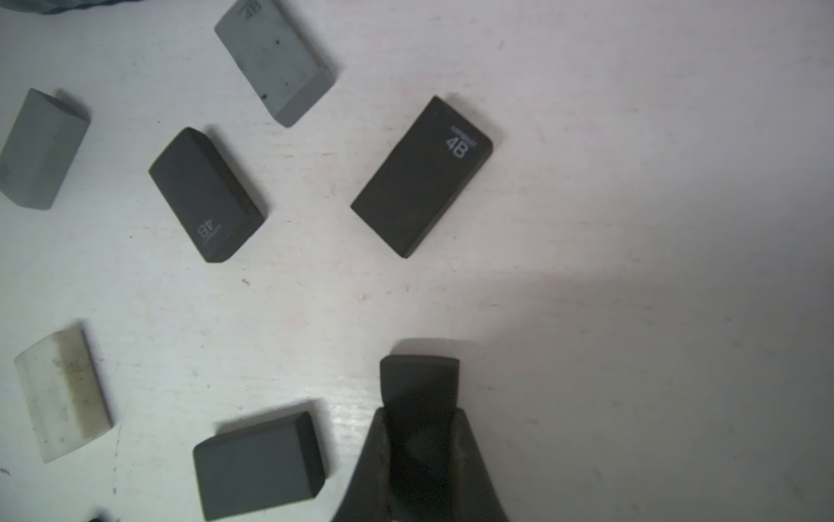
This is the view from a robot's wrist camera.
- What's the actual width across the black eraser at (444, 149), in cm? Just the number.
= 2.4
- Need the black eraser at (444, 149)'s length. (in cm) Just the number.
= 4.2
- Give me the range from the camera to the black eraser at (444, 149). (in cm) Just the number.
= 8.8
